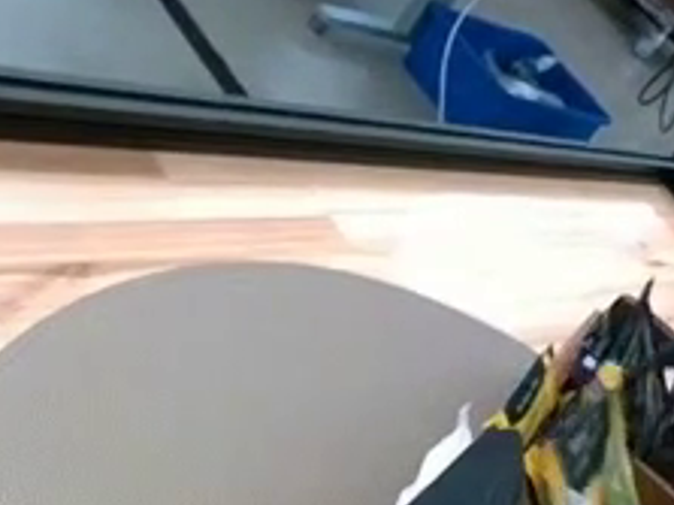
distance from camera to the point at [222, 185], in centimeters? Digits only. 44.4
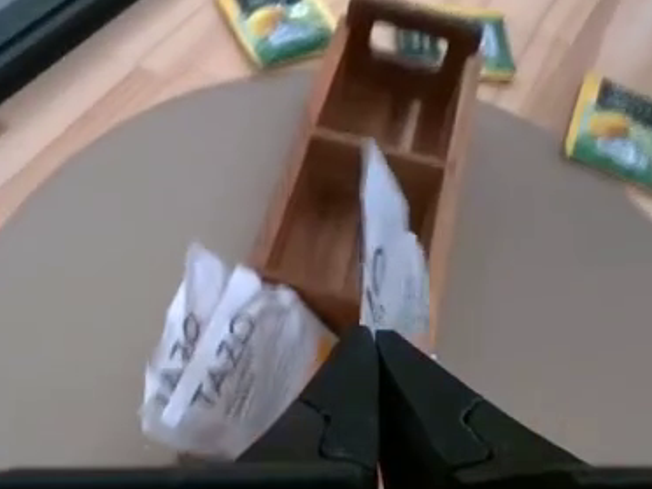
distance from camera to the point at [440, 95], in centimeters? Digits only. 31.3
